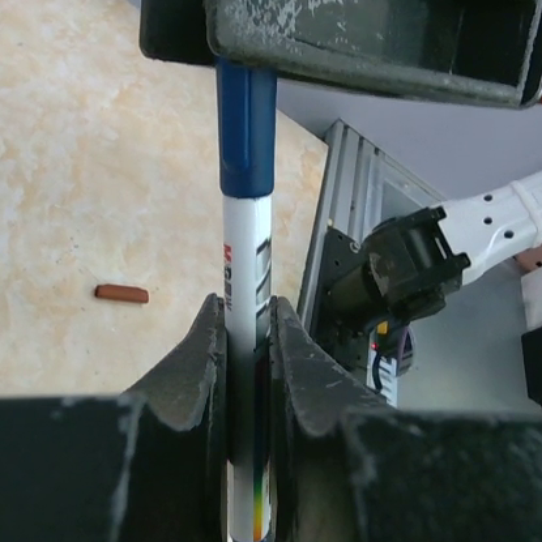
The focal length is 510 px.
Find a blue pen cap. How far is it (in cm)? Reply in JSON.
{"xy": [247, 92], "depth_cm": 8.9}
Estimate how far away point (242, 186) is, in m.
0.097
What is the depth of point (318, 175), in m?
0.654
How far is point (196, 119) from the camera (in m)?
0.575
